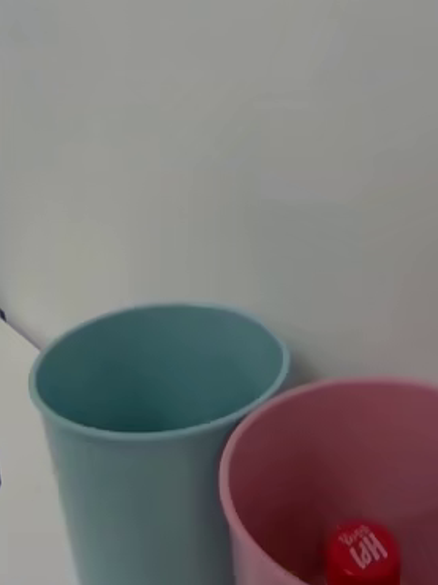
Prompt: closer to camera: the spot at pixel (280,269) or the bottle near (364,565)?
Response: the bottle near (364,565)

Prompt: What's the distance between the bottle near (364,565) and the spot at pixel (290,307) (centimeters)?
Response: I'd say 17.3cm.

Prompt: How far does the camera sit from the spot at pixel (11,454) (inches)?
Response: Roughly 26.3in.

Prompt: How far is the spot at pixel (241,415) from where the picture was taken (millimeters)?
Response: The camera is 340mm from the spot at pixel (241,415).

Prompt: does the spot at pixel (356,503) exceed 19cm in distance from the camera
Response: Yes.

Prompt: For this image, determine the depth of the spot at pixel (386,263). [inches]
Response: Around 14.3in.

